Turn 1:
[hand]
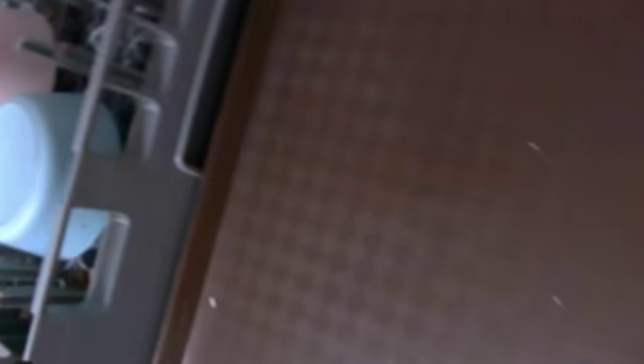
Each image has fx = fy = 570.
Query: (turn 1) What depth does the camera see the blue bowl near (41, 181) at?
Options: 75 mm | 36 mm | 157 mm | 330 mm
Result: 330 mm
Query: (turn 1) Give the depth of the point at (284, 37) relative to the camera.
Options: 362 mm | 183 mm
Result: 362 mm
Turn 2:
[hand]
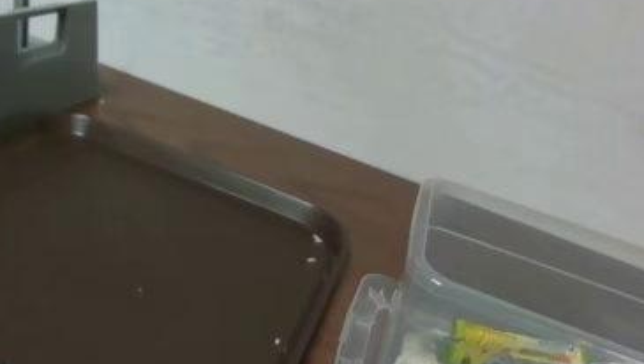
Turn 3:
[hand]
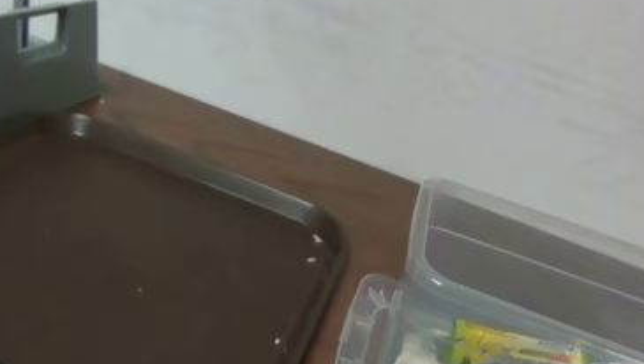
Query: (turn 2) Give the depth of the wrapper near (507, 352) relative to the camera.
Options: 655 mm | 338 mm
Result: 338 mm
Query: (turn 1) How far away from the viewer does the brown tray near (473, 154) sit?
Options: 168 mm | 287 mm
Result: 287 mm
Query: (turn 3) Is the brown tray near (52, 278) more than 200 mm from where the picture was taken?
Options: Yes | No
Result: Yes
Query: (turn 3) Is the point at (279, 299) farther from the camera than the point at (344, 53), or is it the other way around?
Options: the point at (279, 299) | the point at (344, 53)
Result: the point at (344, 53)
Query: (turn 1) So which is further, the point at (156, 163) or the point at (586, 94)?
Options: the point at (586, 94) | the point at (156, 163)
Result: the point at (156, 163)
